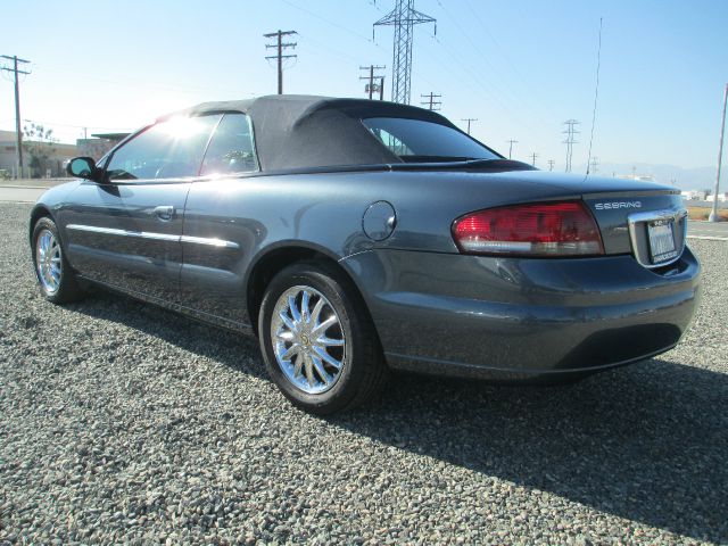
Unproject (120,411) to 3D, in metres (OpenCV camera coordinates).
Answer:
(-1.13, 0.64, 2.70)

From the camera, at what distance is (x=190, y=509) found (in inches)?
76.6

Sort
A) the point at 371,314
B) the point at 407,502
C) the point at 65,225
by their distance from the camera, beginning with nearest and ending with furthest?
1. the point at 407,502
2. the point at 371,314
3. the point at 65,225

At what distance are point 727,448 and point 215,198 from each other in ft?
8.77

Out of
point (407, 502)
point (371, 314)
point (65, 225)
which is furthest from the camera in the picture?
point (65, 225)

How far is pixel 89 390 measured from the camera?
9.61ft

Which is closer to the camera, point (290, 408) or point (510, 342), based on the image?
point (510, 342)

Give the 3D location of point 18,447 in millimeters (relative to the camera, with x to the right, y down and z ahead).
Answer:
(-1387, 701, 2336)

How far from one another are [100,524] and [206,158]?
2124 millimetres

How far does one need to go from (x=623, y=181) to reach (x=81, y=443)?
101 inches

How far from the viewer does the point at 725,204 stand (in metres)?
62.6

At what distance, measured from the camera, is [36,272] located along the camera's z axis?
495cm

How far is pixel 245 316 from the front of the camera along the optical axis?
3.04m

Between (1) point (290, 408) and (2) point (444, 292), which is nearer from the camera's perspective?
(2) point (444, 292)

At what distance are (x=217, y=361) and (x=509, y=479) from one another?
189 centimetres

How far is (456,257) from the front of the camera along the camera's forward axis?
2176 millimetres

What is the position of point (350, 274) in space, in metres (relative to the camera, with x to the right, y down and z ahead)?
(-0.06, 0.01, 2.47)

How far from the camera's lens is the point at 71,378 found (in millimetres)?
3098

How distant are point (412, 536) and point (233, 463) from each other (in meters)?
0.78

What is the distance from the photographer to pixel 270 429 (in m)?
2.56

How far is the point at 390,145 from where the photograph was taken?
111 inches

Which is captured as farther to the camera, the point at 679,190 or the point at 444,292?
the point at 679,190

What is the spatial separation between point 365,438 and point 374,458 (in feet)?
0.60
